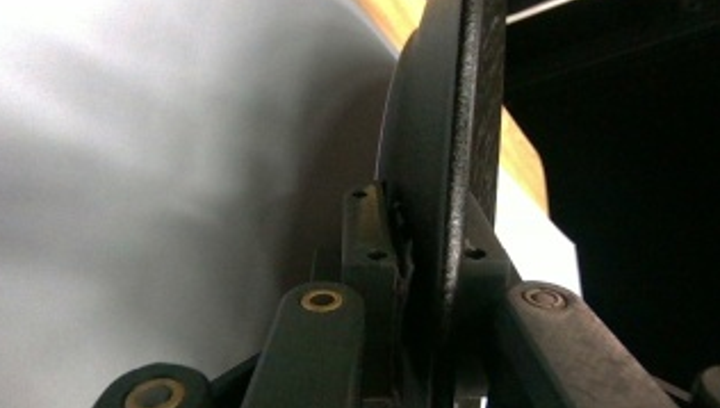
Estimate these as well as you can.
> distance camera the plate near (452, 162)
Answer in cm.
Somewhere near 8.0 cm.
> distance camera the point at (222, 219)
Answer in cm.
About 12.8 cm from the camera.
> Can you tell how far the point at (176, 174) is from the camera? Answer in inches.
It's about 4.7 in away.
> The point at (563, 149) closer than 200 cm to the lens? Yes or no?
Yes
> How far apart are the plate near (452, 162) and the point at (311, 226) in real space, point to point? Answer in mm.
approx 84 mm
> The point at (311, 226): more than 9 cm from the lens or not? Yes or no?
Yes
